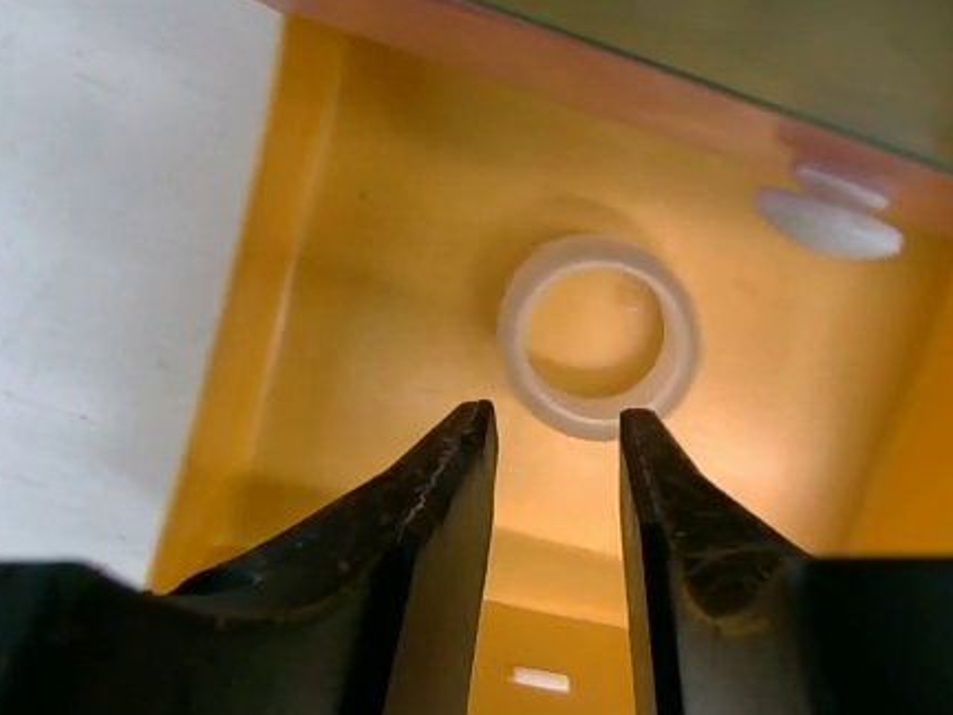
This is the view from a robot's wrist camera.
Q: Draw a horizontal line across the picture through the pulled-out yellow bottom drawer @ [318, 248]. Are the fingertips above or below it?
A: Below.
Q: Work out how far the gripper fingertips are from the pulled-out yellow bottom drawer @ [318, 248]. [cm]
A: 10.3 centimetres.
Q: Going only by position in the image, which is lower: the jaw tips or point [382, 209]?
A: The jaw tips.
